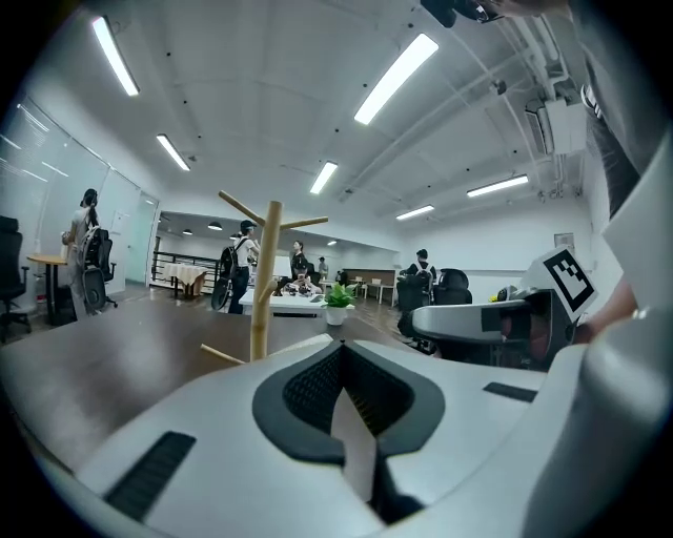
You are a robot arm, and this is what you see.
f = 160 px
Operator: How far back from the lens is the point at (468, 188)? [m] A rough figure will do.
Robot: Roughly 3.0 m.
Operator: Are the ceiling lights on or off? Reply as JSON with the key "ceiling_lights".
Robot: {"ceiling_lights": "on"}
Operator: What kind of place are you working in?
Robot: An open indoor office-like space
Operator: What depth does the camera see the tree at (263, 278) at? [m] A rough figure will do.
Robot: 0.2 m from the camera.
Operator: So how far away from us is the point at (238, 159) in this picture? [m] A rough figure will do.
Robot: 3.2 m, roughly.
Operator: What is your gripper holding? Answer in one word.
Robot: Nothing
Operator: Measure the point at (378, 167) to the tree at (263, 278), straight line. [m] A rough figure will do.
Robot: I get 3.8 m.
